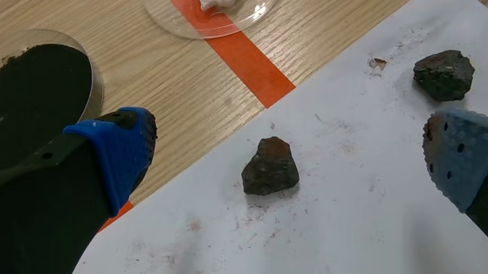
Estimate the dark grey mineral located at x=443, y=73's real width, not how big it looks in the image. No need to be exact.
approx. 24 mm
